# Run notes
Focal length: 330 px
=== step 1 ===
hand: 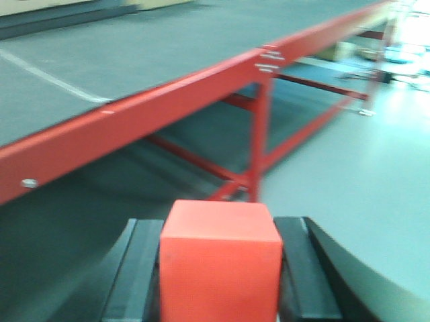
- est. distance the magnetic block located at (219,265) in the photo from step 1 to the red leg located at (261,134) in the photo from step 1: 1180 mm
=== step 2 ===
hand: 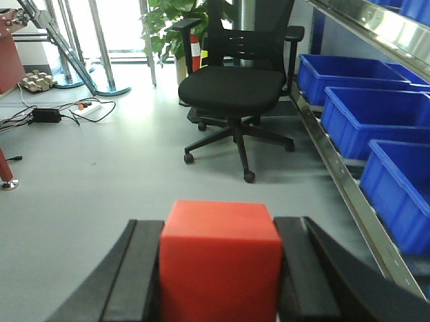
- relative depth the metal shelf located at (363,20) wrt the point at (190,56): -735 mm
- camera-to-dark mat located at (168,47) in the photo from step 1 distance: 1097 mm
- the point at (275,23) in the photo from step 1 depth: 1343 mm
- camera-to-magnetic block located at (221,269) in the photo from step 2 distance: 87 mm
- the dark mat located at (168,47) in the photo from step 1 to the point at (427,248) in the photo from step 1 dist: 1233 mm
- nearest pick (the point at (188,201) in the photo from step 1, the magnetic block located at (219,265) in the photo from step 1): the magnetic block located at (219,265) in the photo from step 1
